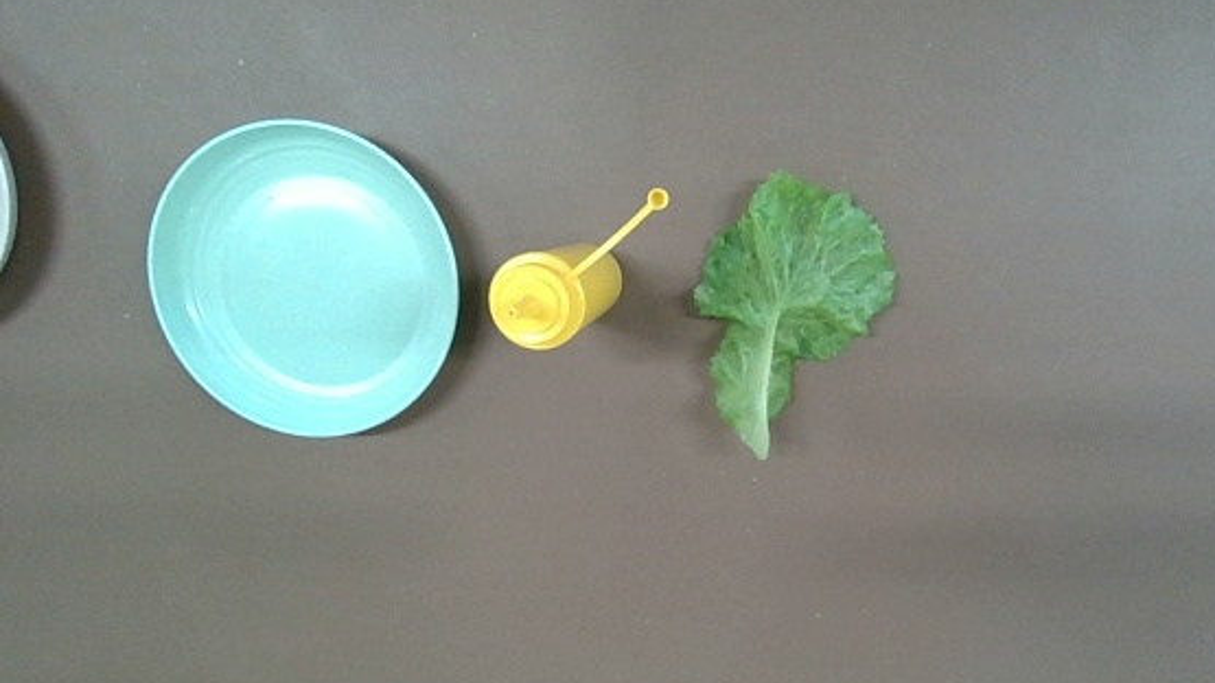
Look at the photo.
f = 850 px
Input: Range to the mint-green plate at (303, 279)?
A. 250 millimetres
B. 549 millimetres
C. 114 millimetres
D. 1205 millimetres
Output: B.
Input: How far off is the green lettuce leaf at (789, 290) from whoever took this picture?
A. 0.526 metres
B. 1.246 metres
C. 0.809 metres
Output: A.
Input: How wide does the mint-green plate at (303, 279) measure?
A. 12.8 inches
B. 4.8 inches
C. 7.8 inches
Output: C.
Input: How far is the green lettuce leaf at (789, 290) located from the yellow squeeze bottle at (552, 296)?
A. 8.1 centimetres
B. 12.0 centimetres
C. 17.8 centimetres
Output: C.
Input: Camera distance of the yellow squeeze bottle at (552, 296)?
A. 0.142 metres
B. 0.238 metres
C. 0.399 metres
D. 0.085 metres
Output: C.
